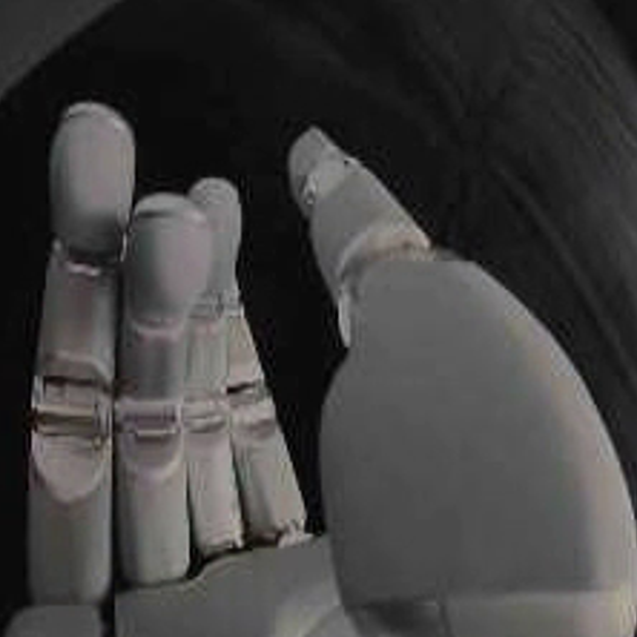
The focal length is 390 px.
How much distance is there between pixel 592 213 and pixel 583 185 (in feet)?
0.298

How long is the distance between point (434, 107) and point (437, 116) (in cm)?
2.2

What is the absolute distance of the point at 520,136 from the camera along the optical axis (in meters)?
1.055

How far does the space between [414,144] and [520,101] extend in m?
0.568

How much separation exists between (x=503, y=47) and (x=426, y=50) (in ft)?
1.422

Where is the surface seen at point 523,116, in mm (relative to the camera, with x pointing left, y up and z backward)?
(-670, 525, -1089)

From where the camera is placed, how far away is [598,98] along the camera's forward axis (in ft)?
4.787

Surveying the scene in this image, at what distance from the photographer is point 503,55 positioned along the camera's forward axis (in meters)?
1.128

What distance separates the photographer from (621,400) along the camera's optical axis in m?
1.024

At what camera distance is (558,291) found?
0.973 metres

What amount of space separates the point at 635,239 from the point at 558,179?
0.616m

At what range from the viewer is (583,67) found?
4.810ft

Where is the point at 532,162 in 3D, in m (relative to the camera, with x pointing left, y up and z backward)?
(-0.662, 0.385, -1.050)

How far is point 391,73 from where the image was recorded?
877 mm

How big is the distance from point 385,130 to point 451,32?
490mm

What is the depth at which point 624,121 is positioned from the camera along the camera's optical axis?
157.2 centimetres

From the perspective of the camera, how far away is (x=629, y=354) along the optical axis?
1.101 metres

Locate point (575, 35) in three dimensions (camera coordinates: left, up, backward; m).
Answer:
(-1.330, 1.161, -1.529)
